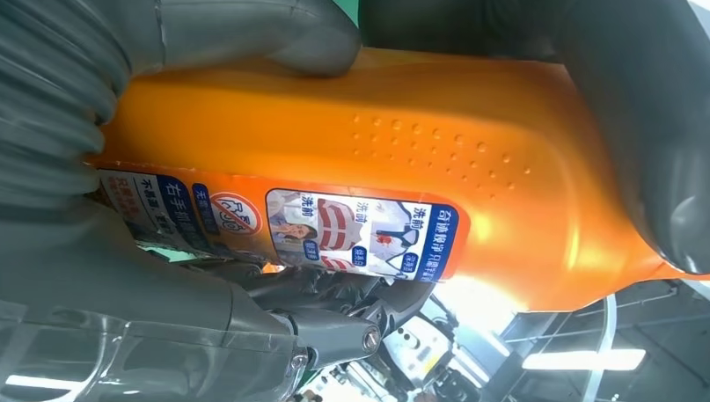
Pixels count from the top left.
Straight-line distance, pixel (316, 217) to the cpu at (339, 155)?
I don't see any cpu in this image.
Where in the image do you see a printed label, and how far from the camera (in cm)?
(350, 225), 10.9 centimetres
